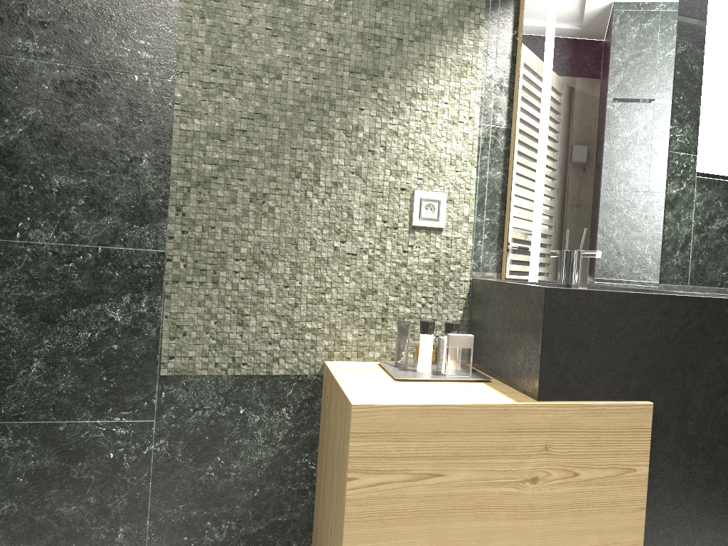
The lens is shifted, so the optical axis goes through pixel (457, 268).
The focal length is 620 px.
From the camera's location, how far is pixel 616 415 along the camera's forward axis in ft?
5.91

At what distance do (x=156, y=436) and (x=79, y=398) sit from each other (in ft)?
0.85

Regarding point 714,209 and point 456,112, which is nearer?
point 456,112

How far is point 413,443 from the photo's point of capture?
5.30ft

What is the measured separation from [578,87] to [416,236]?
2.82ft

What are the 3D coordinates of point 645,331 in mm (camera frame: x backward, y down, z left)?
(-1853, 189, -563)

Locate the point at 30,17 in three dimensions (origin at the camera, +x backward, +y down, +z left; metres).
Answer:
(-1.87, -0.76, 1.28)

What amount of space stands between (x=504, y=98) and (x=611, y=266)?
0.78 meters

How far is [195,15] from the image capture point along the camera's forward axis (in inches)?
79.2

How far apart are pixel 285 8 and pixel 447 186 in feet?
2.67

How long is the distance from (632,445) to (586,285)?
0.69 metres

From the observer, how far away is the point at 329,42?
215cm

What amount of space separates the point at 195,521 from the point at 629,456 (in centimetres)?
142

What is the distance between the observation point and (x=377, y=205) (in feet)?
7.25

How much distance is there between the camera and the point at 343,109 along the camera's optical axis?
2165mm

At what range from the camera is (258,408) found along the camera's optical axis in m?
2.11

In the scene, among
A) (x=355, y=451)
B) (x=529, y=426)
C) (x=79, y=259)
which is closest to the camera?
(x=355, y=451)

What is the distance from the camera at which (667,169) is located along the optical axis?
8.50ft

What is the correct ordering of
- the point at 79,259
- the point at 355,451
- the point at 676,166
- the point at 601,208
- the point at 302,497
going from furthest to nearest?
the point at 676,166
the point at 601,208
the point at 302,497
the point at 79,259
the point at 355,451

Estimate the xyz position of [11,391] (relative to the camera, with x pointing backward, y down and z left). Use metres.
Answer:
(-1.88, 0.37, 1.35)

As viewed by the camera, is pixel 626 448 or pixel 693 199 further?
pixel 693 199

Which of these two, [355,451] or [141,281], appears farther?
[141,281]

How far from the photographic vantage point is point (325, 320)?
7.10 ft
